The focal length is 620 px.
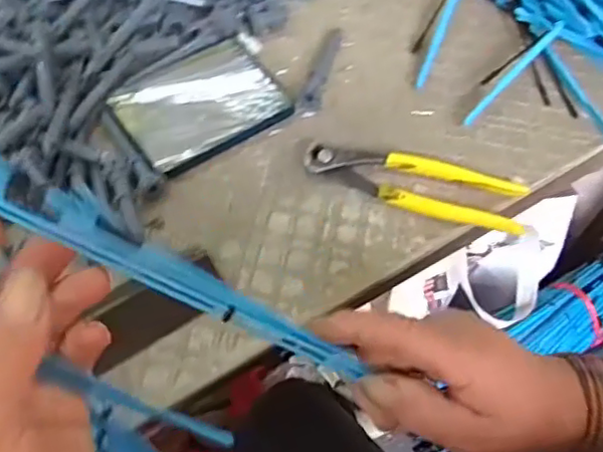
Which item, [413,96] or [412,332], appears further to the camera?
[413,96]

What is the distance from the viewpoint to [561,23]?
537 millimetres

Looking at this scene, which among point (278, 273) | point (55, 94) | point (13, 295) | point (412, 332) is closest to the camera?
point (13, 295)

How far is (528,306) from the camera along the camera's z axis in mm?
742

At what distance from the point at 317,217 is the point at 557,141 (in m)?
0.216

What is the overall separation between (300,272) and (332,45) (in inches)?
8.71

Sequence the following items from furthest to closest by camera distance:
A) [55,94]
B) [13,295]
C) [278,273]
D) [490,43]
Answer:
1. [490,43]
2. [55,94]
3. [278,273]
4. [13,295]

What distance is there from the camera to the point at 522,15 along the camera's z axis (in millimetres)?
561

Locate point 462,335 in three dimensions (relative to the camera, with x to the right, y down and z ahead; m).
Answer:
(0.072, 0.049, 0.276)

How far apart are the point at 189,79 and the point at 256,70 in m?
0.057

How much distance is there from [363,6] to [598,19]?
0.682ft

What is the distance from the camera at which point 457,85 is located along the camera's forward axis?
533 mm

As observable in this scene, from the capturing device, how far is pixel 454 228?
45.4 centimetres

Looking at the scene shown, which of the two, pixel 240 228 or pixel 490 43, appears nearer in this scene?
pixel 240 228

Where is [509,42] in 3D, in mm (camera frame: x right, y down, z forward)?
(187, -165, 558)

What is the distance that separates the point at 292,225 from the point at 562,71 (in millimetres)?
277

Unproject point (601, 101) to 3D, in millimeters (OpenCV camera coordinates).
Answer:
(257, -106, 530)

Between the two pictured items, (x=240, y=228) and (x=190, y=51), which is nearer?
(x=240, y=228)

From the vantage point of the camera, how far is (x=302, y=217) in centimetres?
45.7

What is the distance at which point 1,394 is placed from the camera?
20.3 cm

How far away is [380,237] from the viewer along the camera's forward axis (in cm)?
45.0

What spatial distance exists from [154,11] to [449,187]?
28.7cm

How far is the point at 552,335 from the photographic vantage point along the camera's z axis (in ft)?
2.672
